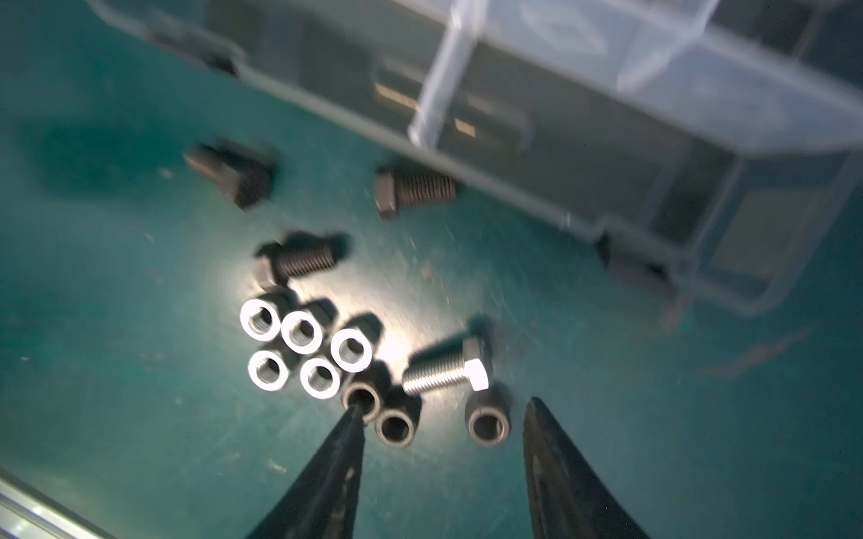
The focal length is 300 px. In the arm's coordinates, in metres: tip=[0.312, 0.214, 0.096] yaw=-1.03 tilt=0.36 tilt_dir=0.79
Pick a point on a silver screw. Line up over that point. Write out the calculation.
Silver screw: at (460, 367)
Spot straight below the gripper: (451, 338)
Gap right in the picture ≈ 0.005 m
Gap up in the picture ≈ -0.010 m
Picture right, in the arm's axes = (cos(yaw), sin(yaw)) = (cos(-1.03), sin(-1.03)) = (0.515, -0.857)
Picture up, in the arm's axes = (-sin(yaw), cos(yaw)) = (0.857, 0.515)
Move = gap right × picture right + gap up × picture up = 0.005 × (0.515, -0.857) + (-0.010) × (0.857, 0.515) = (-0.006, -0.009) m
New position = tip + move = (0.312, 0.214) + (-0.006, -0.009) = (0.306, 0.205) m
Length of the move = √((-0.006)² + (-0.009)²) = 0.011 m
Lined up before the move (within 0.02 m)? 0.011 < 0.02, so yes
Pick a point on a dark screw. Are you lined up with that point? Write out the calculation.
Dark screw: at (418, 189)
Spot straight below the gripper: (451, 338)
Gap right in the picture ≈ -0.017 m
Gap up in the picture ≈ 0.078 m
Picture right, in the arm's axes = (cos(yaw), sin(yaw)) = (cos(-1.03), sin(-1.03)) = (0.515, -0.857)
Picture up, in the arm's axes = (-sin(yaw), cos(yaw)) = (0.857, 0.515)
Move = gap right × picture right + gap up × picture up = -0.017 × (0.515, -0.857) + 0.078 × (0.857, 0.515) = (0.058, 0.055) m
New position = tip + move = (0.312, 0.214) + (0.058, 0.055) = (0.370, 0.269) m
Length of the move = √(0.058² + 0.055²) = 0.080 m
Lined up (within 0.02 m)? 0.080 ≥ 0.02, so no
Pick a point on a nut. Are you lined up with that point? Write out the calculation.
Nut: at (307, 322)
Spot straight below the gripper: (451, 338)
Gap right in the picture ≈ -0.088 m
Gap up in the picture ≈ 0.006 m
Picture right, in the arm's axes = (cos(yaw), sin(yaw)) = (cos(-1.03), sin(-1.03)) = (0.515, -0.857)
Picture up, in the arm's axes = (-sin(yaw), cos(yaw)) = (0.857, 0.515)
Move = gap right × picture right + gap up × picture up = -0.088 × (0.515, -0.857) + 0.006 × (0.857, 0.515) = (-0.040, 0.079) m
New position = tip + move = (0.312, 0.214) + (-0.040, 0.079) = (0.272, 0.293) m
Length of the move = √((-0.040)² + 0.079²) = 0.089 m
Lined up (within 0.02 m)? 0.089 ≥ 0.02, so no
